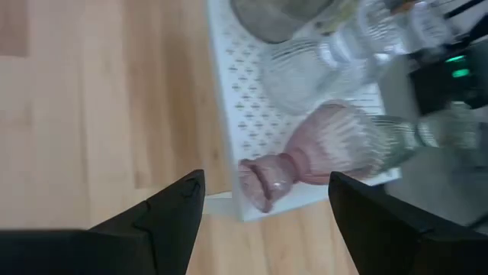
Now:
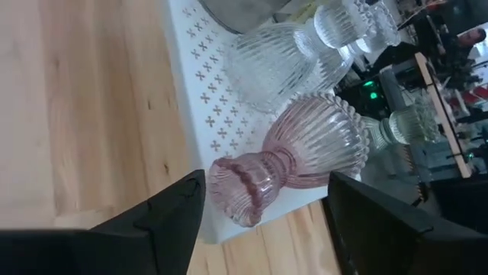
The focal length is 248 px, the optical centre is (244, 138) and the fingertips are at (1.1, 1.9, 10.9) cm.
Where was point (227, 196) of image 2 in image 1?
[252, 187]
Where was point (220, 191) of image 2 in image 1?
[247, 183]
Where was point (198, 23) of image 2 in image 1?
[236, 40]
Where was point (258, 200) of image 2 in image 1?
[269, 194]
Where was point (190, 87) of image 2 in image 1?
[227, 98]
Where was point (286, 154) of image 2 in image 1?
[304, 156]
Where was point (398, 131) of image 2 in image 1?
[431, 134]
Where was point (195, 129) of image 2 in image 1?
[229, 132]
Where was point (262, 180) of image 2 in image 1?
[275, 178]
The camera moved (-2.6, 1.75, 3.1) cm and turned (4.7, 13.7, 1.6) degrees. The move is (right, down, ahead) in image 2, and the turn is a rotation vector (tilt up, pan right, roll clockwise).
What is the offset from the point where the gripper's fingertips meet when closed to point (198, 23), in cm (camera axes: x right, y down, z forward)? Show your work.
In image 1: (236, 40)
Lens distortion: small
Corrected for the turn = (236, 40) rotated by (-4.7, -13.7, -1.6) degrees = (174, 61)
Parallax in y = 61 - 23 = 38 px
Pixels from centre = 61 - 138 = -77 px
Depth = (focal length * move down - pixels from centre * move ahead) / parallax = (248 * 1.75 - (-77) * 3.1) / 38 = (434 - (-238.7)) / 38 = 672.7 / 38 = 17.7 cm
Right of the camera = (x - centre x) * depth / focal length = (198 - 244) * 17.7 / 248 = -3.3 cm
Down from the camera = (y - centre y) * depth / focal length = (23 - 138) * 17.7 / 248 = -8.2 cm
From the fingertips = (right, down, depth) - fingertips = (-3.3, -8.2, 17.7) - (1.1, 1.9, 10.9) = (-4.4, -10.1, 6.8) cm
Between the fingers? no
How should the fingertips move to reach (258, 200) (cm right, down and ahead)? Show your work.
In image 1: (269, 194)
Lens distortion: small
Corrected for the turn = (269, 194) rotated by (-4.7, -13.7, -1.6) degrees = (211, 216)
Parallax in x = 211 - 258 = -47 px
Pixels from centre = 211 - 244 = -33 px
Depth = (focal length * move right - pixels from centre * move ahead) / parallax = (248 * (-2.6) - (-33) * 3.1) / (-47) = (-644.8 - (-102.3)) / (-47) = -542.5 / (-47) = 11.5 cm
Right of the camera = (x - centre x) * depth / focal length = (258 - 244) * 11.5 / 248 = 0.6 cm
Down from the camera = (y - centre y) * depth / focal length = (200 - 138) * 11.5 / 248 = 2.9 cm
From the fingertips = (right, down, depth) - fingertips = (0.6, 2.9, 11.5) - (1.1, 1.9, 10.9) = (-0.5, 1.0, 0.6) cm
Between the fingers? maybe
